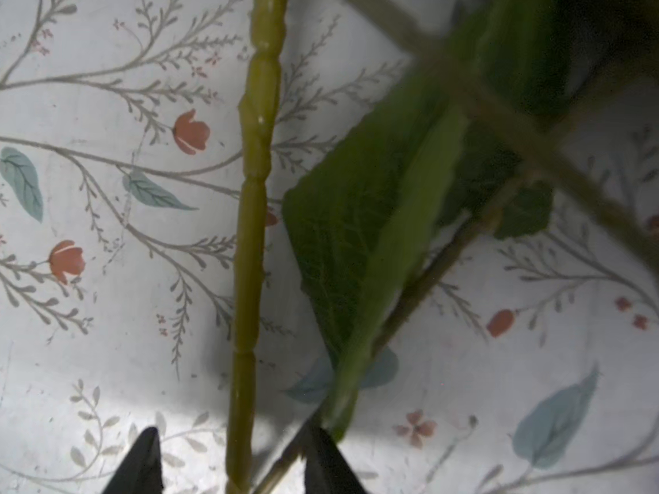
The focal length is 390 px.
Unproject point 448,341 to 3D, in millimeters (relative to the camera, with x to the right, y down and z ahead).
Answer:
(32, 26, 125)

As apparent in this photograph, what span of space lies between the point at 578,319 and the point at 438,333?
0.125ft

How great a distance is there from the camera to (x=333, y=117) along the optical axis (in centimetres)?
11.4

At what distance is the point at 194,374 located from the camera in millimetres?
114

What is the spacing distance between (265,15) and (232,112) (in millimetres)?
26

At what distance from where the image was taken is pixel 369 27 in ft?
0.37

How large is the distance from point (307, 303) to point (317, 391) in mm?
25

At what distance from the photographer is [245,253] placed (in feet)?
0.35

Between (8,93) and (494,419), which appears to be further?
(494,419)

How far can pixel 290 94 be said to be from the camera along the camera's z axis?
0.11 m

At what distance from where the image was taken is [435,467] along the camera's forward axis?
128 mm

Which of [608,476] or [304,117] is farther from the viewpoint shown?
[608,476]

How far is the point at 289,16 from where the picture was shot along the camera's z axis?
4.29 inches

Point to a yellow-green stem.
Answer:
[253, 227]

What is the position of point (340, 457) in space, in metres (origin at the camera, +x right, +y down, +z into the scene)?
(0.001, 0.042, 0.087)

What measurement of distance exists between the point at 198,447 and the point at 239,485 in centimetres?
1.7

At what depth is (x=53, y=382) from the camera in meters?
0.11
